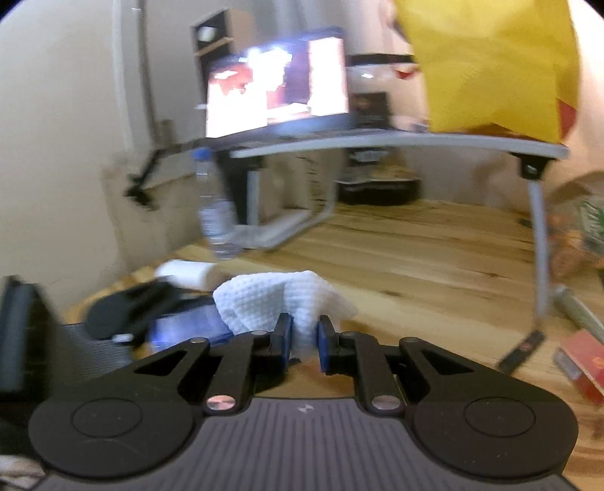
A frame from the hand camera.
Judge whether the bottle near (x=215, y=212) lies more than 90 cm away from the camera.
no
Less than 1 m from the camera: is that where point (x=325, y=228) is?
yes
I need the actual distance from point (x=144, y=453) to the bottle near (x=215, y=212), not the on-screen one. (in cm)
It comes to 51.0 cm.
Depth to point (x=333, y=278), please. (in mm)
It's about 431 mm away.
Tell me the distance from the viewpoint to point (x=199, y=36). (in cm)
The camera is 44.9 cm from point (x=199, y=36).
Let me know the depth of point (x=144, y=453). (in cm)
Somewhere near 3.6 cm.
